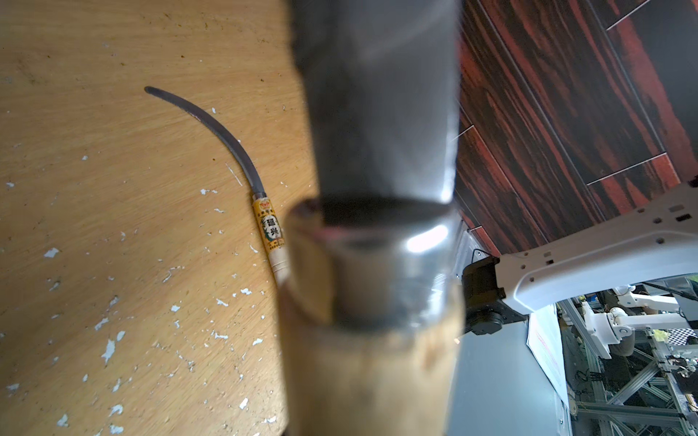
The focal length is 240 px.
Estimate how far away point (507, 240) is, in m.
0.630
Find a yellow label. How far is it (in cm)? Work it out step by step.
Location: (270, 227)
Edge pixels: (260, 198), (276, 248)
Apparent size = sqrt((276 - 260)**2 + (248 - 198)**2) = 52 px
True size ~ 6.0 cm
Depth = focal length * true size / apparent size = 240 * 6.0 / 52 = 27.7 cm
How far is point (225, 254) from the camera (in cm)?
26.2
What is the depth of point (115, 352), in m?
0.189
